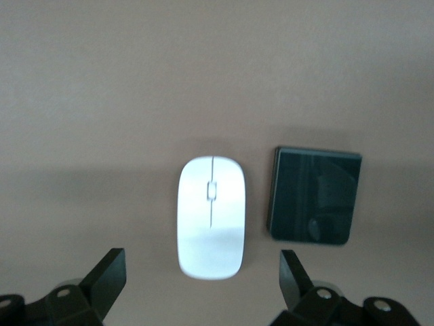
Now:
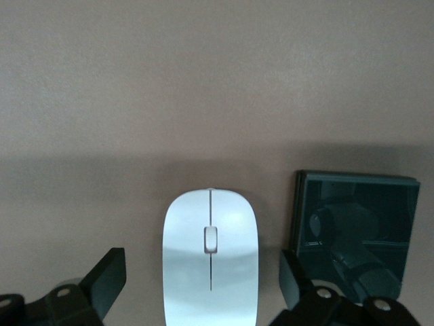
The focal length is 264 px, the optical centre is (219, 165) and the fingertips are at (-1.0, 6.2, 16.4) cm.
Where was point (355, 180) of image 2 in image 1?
[316, 154]
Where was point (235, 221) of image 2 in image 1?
[230, 179]
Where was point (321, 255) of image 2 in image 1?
[290, 210]
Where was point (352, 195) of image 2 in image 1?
[313, 165]
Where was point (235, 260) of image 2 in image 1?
[229, 206]
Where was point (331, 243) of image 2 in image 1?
[297, 202]
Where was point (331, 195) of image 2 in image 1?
[298, 164]
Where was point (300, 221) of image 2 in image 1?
[275, 184]
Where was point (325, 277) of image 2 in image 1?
[292, 225]
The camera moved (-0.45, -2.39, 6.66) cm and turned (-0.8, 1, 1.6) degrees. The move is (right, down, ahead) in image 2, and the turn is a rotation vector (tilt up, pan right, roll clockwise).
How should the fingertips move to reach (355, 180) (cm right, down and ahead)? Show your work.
Match in image 1: (316, 154)
Lens distortion: small
Without the rotation = (316, 154) rotated by (0.8, -1, -1.6) degrees = (310, 148)
Disparity in x = 310 - 355 = -45 px
Pixels from centre = 310 - 219 = 91 px
Depth = (focal length * move right - pixels from centre * move ahead) / disparity = (264 * (-0.45) - 91 * 6.66) / (-45) = (-118.8 - 606.06) / (-45) = -724.86 / (-45) = 16.1 cm
Right of the camera = (x - centre x) * depth / focal length = (355 - 219) * 16.1 / 264 = 8.3 cm
Down from the camera = (y - centre y) * depth / focal length = (180 - 165) * 16.1 / 264 = 0.9 cm
Offset = (right, down, depth) - fingertips = (8.3, 0.9, 16.1) - (-1.0, 6.2, 16.4) = (9.3, -5.3, -0.3) cm
Between the fingers? no
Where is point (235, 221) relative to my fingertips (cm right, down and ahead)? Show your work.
Match in image 1: (230, 179)
Lens distortion: small
Without the rotation = (230, 179) rotated by (0.8, -1, -1.6) degrees = (226, 175)
Disparity in y = 175 - 221 = -46 px
Pixels from centre = 175 - 165 = 10 px
Depth = (focal length * move down - pixels from centre * move ahead) / disparity = (264 * (-2.39) - 10 * 6.66) / (-46) = (-630.96 - 66.6) / (-46) = -697.56 / (-46) = 15.2 cm
Right of the camera = (x - centre x) * depth / focal length = (235 - 219) * 15.2 / 264 = 0.9 cm
Down from the camera = (y - centre y) * depth / focal length = (221 - 165) * 15.2 / 264 = 3.2 cm
Offset = (right, down, depth) - fingertips = (0.9, 3.2, 15.2) - (-1.0, 6.2, 16.4) = (1.9, -3.0, -1.2) cm
Between the fingers? no
